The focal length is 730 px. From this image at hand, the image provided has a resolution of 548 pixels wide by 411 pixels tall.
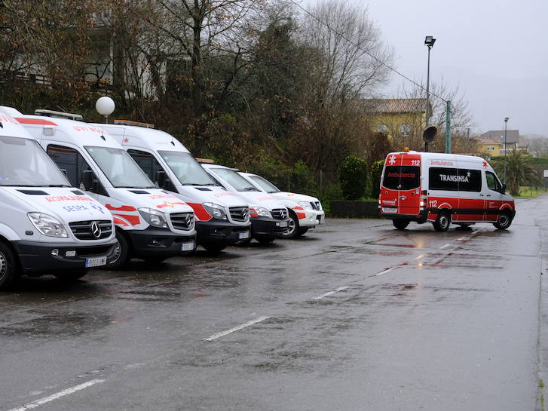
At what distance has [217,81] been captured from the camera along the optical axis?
90.9 ft

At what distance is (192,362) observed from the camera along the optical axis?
679 centimetres

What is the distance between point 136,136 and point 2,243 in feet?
19.6

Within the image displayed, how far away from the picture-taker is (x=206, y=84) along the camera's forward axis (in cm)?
2846

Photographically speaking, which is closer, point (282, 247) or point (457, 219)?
point (282, 247)

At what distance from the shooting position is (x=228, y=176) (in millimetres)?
20205

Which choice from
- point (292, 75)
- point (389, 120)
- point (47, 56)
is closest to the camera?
point (47, 56)

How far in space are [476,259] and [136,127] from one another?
8.31m

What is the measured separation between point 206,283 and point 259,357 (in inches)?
210

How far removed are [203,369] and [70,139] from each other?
8.54 metres

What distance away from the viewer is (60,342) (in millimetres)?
7540

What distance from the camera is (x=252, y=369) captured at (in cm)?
653

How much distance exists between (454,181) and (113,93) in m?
15.7

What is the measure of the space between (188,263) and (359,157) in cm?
2643

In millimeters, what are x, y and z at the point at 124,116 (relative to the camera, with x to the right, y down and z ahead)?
(-6368, -3794, 31410)

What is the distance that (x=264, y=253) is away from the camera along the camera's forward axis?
17.4m

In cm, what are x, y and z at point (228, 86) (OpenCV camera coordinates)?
(-174, -452, 2793)

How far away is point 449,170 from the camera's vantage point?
86.1 ft

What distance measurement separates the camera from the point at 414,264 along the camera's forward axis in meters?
15.5

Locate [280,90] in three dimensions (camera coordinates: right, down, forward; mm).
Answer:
(275, -5213, 33458)

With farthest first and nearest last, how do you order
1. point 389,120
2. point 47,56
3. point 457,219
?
point 389,120 > point 457,219 > point 47,56

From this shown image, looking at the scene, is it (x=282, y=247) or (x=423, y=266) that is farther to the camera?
(x=282, y=247)

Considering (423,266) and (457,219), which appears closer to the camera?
(423,266)
